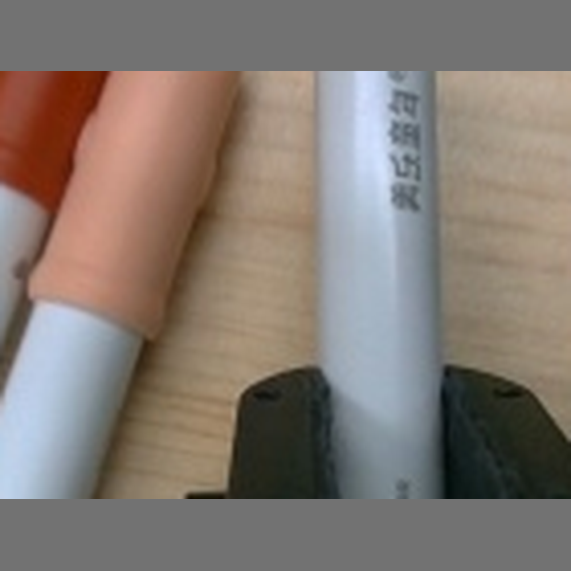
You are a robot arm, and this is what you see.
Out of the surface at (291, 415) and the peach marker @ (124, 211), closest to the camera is the surface at (291, 415).
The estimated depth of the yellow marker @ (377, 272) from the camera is 90 millimetres.
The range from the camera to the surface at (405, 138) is 93 millimetres.
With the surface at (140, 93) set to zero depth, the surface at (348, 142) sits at -26 millimetres.
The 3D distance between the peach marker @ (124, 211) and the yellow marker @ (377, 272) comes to 40 millimetres.
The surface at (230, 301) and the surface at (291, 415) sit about 44 millimetres from each other.
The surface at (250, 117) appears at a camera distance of 134 millimetres.
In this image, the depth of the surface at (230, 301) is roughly 126 millimetres.
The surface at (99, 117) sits 119 millimetres from the camera.
